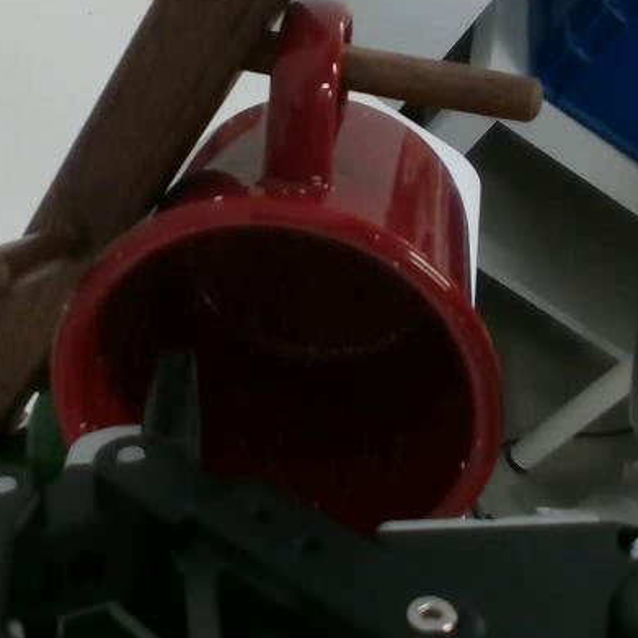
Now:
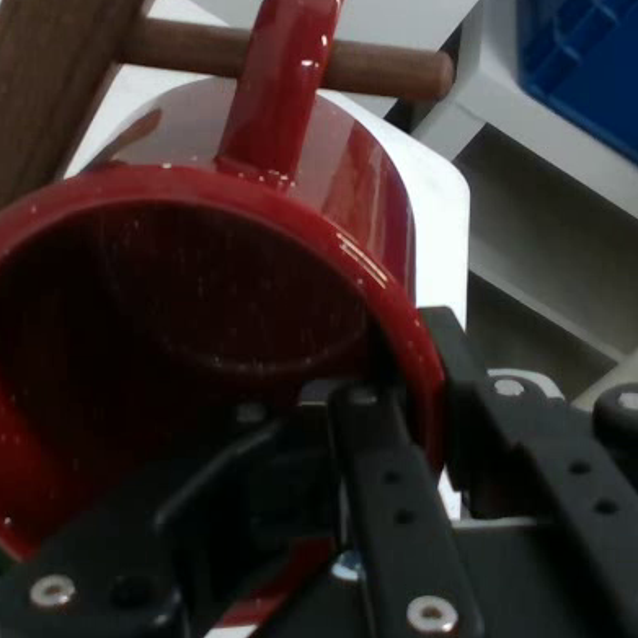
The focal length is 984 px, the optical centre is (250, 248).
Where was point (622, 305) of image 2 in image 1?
[625, 305]
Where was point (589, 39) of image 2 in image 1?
[599, 41]
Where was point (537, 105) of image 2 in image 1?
[547, 104]
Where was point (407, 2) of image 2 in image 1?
[421, 0]
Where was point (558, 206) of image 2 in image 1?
[564, 206]
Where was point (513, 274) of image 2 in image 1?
[518, 271]
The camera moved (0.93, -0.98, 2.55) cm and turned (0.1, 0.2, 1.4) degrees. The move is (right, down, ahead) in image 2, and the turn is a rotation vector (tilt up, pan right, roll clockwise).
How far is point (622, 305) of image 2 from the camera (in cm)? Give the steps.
In image 1: (625, 305)
Lens distortion: small
Without the rotation = (625, 305) rotated by (-0.1, -0.2, -1.4) degrees = (622, 298)
Disparity in y = 298 - 305 = -7 px, too small to triangulate
Depth by eye ≈ 143.9 cm
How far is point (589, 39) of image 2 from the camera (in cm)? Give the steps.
In image 1: (599, 41)
Lens distortion: small
Without the rotation = (599, 41) rotated by (-0.1, -0.2, -1.4) degrees = (590, 35)
Disparity in y = 35 - 39 = -4 px, too small to triangulate
Depth by eye ≈ 106.7 cm
